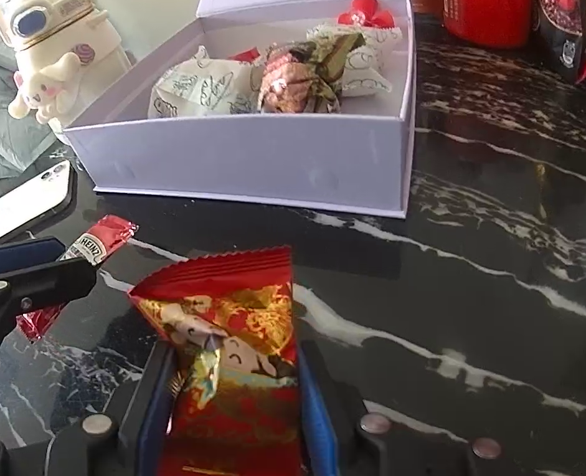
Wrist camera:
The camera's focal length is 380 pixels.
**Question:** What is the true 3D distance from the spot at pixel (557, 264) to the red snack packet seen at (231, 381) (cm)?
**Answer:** 16.8

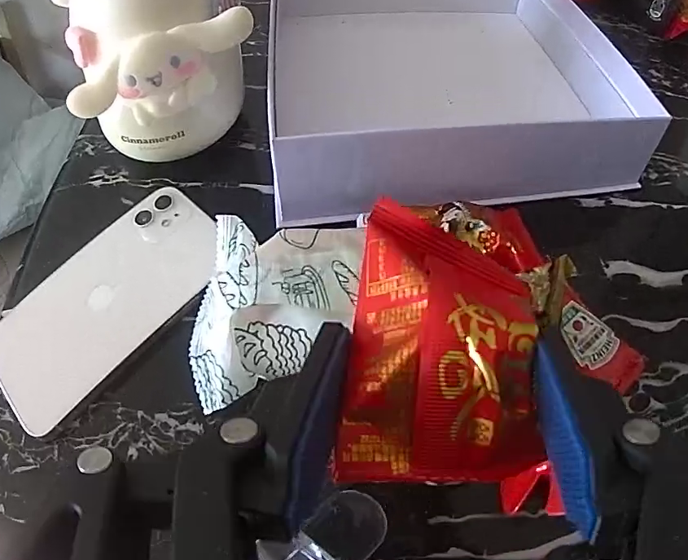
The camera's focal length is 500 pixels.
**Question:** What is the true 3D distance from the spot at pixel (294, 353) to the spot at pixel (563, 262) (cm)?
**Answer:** 11.6

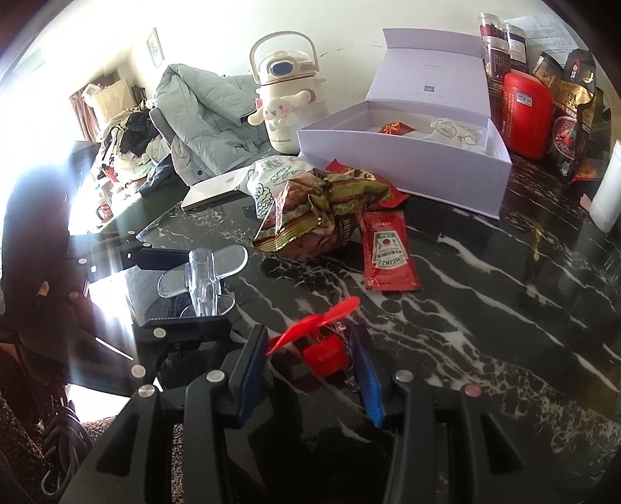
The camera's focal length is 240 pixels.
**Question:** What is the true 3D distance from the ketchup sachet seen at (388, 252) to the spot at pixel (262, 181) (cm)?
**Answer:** 12.3

